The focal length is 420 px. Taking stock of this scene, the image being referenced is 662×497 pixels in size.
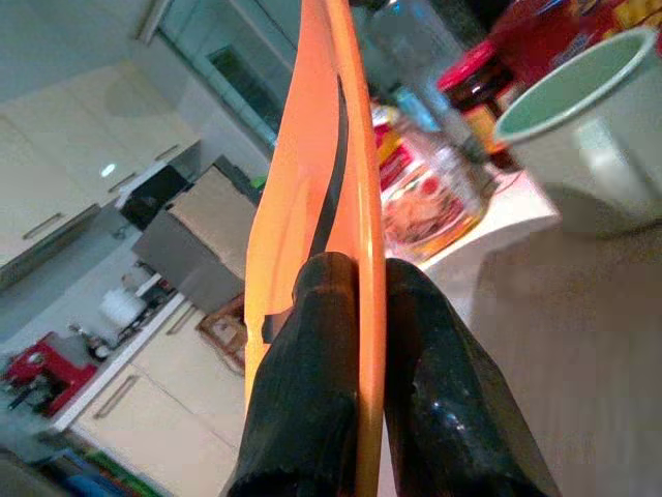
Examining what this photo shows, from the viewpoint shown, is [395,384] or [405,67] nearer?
[395,384]

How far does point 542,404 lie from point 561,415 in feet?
0.035

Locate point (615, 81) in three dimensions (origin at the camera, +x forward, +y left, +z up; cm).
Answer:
(19.1, -13.0, 7.4)

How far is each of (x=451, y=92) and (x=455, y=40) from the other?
0.080m

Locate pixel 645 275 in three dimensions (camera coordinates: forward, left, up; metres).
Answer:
(0.192, -0.145, -0.015)

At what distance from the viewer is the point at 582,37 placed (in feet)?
0.864

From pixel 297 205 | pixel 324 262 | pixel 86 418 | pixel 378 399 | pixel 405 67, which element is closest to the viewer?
pixel 378 399

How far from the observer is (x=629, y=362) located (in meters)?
0.167

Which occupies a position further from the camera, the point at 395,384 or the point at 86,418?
the point at 86,418

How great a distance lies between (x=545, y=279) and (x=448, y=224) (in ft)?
0.400

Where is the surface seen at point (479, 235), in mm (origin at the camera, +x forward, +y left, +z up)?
(339, -120, 6)

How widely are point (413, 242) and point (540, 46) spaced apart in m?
0.171

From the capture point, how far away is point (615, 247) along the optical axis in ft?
0.712

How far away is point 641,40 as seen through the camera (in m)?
0.199

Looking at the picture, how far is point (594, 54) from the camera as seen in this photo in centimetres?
22.6

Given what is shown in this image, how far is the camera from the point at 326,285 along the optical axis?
3.05 inches

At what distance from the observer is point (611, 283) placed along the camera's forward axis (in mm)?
203

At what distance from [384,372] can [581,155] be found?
189mm

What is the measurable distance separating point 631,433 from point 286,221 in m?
0.158

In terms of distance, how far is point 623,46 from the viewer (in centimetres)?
21.1

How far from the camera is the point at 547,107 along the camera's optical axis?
0.835 feet

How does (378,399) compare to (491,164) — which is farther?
(491,164)

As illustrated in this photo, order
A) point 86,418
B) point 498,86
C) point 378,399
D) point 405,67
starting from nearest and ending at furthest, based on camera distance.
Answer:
point 378,399, point 498,86, point 405,67, point 86,418
